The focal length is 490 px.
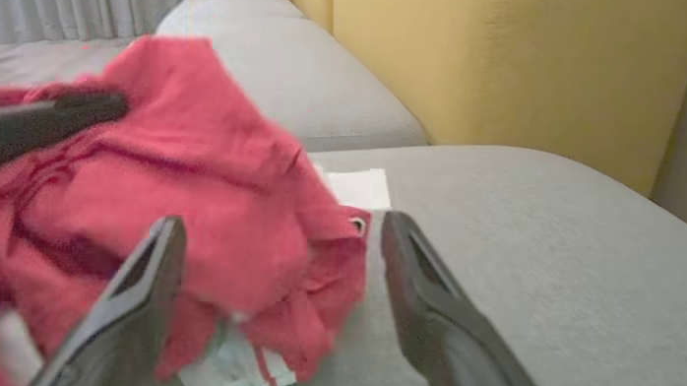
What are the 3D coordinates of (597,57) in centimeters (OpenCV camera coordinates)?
(30.9, -16.6, 63.6)

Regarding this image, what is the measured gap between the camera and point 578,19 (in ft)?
2.001

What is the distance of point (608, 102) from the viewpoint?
66.7 centimetres

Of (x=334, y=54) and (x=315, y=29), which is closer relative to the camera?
(x=334, y=54)

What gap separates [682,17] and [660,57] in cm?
5.1

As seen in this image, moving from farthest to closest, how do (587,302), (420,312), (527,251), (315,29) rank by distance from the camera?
(315,29)
(527,251)
(587,302)
(420,312)

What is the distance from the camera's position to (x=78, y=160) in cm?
18.2

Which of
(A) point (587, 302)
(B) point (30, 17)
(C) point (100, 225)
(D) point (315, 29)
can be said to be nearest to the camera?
(C) point (100, 225)

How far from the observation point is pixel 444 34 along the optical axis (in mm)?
710

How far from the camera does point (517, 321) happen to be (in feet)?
0.944

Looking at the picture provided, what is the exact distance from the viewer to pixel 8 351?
5.66 inches

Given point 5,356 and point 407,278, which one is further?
point 5,356

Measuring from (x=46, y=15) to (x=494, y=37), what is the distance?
3.604 meters

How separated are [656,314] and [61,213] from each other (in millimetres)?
324

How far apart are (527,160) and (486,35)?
19.1cm

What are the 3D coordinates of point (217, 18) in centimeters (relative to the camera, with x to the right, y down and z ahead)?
(-39.3, -54.5, 146.9)

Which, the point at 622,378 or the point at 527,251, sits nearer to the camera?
the point at 622,378

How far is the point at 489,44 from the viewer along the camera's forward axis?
633 millimetres

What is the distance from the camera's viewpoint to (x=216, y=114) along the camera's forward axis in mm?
199

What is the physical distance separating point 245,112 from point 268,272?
68 mm

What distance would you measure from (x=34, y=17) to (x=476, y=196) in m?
3.803

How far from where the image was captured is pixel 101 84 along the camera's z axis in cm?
19.7

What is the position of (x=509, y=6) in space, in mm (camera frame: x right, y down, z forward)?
(195, -223, 606)
